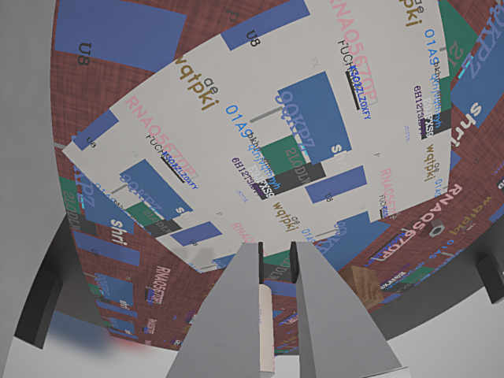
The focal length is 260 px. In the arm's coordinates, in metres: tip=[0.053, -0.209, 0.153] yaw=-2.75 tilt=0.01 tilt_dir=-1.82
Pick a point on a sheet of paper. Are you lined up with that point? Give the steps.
Sheet of paper: at (281, 130)
Where the gripper would land: (268, 155)
Error right in the picture ≈ 0.009 m
Error up in the picture ≈ 0.021 m
Picture right, in the arm's axes = (cos(yaw), sin(yaw)) = (cos(-2.75), sin(-2.75)) = (-0.924, -0.382)
Picture up, in the arm's axes = (-sin(yaw), cos(yaw)) = (0.382, -0.924)
Move = error right × picture right + error up × picture up = 0.009 × (-0.924, -0.382) + 0.021 × (0.382, -0.924) = (0.000, -0.023) m
New position = tip + move = (0.053, -0.209) + (0.000, -0.023) = (0.053, -0.232) m
Length of the move = √(0.000² + (-0.023)²) = 0.023 m
Lined up (within 0.02 m)? 0.023 ≥ 0.02, so no
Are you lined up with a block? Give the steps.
Block: at (364, 284)
Where the gripper would land: (268, 155)
Error right in the picture ≈ 0.122 m
Error up in the picture ≈ -0.171 m
Picture right, in the arm's axes = (cos(yaw), sin(yaw)) = (cos(-2.75), sin(-2.75)) = (-0.924, -0.382)
Picture up, in the arm's axes = (-sin(yaw), cos(yaw)) = (0.382, -0.924)
Move = error right × picture right + error up × picture up = 0.122 × (-0.924, -0.382) + (-0.171) × (0.382, -0.924) = (-0.178, 0.111) m
New position = tip + move = (0.053, -0.209) + (-0.178, 0.111) = (-0.125, -0.098) m
Length of the move = √((-0.178)² + 0.111²) = 0.210 m
Lined up (within 0.02 m)? 0.210 ≥ 0.02, so no
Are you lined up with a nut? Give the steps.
Nut: at (434, 225)
Where the gripper would land: (268, 155)
Error right in the picture ≈ 0.190 m
Error up in the picture ≈ -0.087 m
Picture right, in the arm's axes = (cos(yaw), sin(yaw)) = (cos(-2.75), sin(-2.75)) = (-0.924, -0.382)
Picture up, in the arm's axes = (-sin(yaw), cos(yaw)) = (0.382, -0.924)
Move = error right × picture right + error up × picture up = 0.190 × (-0.924, -0.382) + (-0.087) × (0.382, -0.924) = (-0.209, 0.008) m
New position = tip + move = (0.053, -0.209) + (-0.209, 0.008) = (-0.156, -0.201) m
Length of the move = √((-0.209)² + 0.008²) = 0.209 m
Lined up (within 0.02 m)? 0.209 ≥ 0.02, so no
